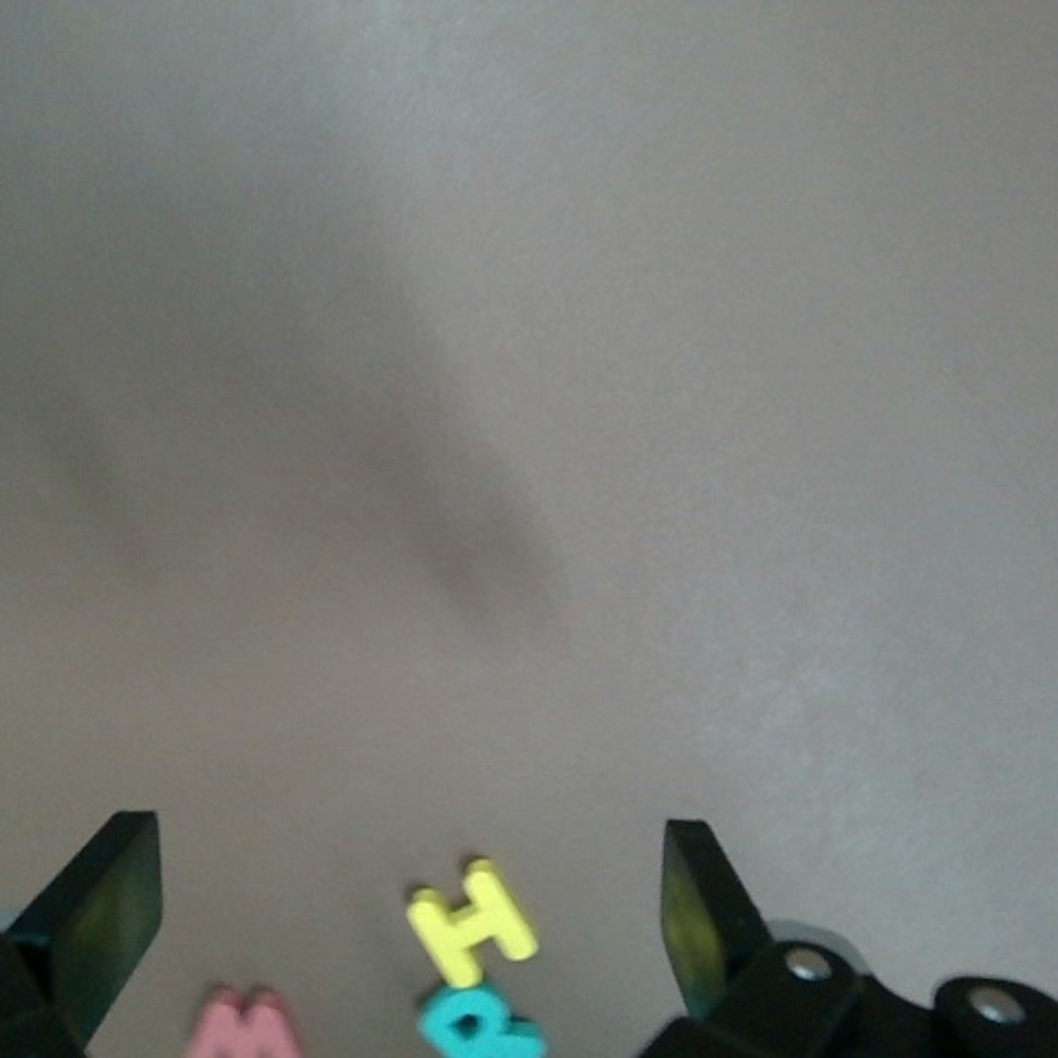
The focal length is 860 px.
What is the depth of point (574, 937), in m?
0.268
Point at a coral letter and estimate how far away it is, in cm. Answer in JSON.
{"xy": [243, 1028], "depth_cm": 27.3}
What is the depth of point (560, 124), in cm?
24.1
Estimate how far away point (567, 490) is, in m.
0.253
